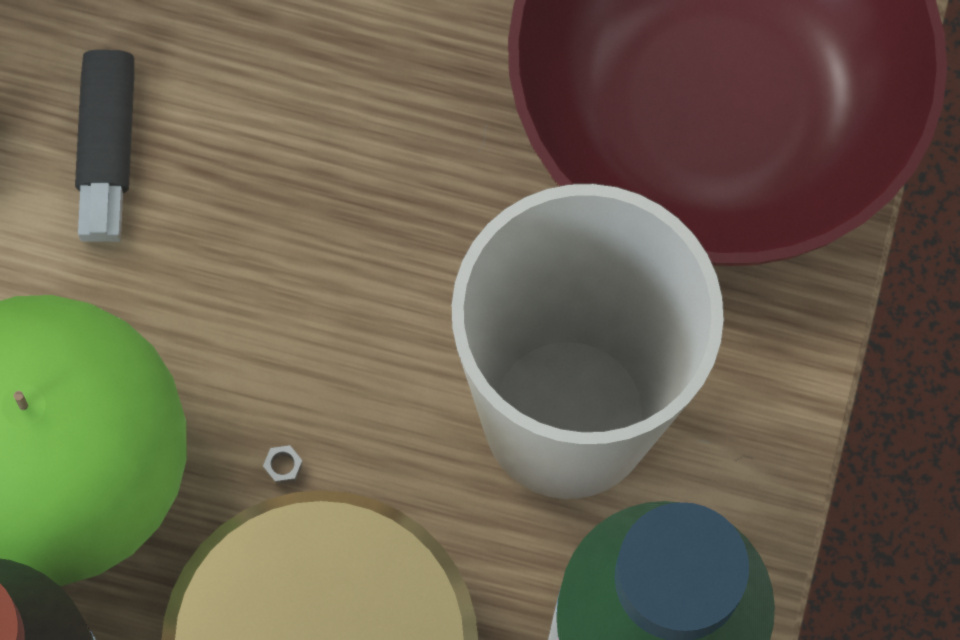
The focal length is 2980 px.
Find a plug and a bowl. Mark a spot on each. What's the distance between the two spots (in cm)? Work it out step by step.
Plug: at (104, 142), depth ≈ 85.8 cm
Bowl: at (734, 109), depth ≈ 87.4 cm
Gap in the image plane ≈ 18.3 cm
Depth gap = 87.4 - 85.8 = 1.6 cm
Total distance = √(gap in the image plane² + depth gap²) = √(18.3² + 1.6²) = 18.4 cm
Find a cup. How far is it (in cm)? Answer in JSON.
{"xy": [583, 333], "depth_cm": 84.5}
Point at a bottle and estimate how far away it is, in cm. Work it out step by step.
Location: (665, 579)
Opposite edges: (565, 570), (766, 570)
Size in pixels = 766 - 565 = 201 px
Real size ≈ 4.9 cm
Distance = focal length × real size / size in pixels = 2980 × 4.9 / 201 = 72.6 cm
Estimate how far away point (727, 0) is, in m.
0.884
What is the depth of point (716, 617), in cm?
67.8
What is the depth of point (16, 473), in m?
0.769
